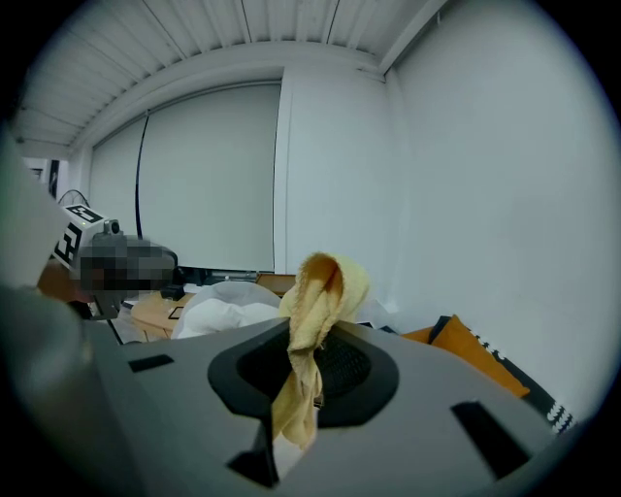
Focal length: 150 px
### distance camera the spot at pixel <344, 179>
1138 mm

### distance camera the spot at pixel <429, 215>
907 mm

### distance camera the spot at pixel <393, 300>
1281 mm

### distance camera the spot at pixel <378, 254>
1285 mm

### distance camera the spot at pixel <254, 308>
641 mm

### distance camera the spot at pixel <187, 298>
1046 mm

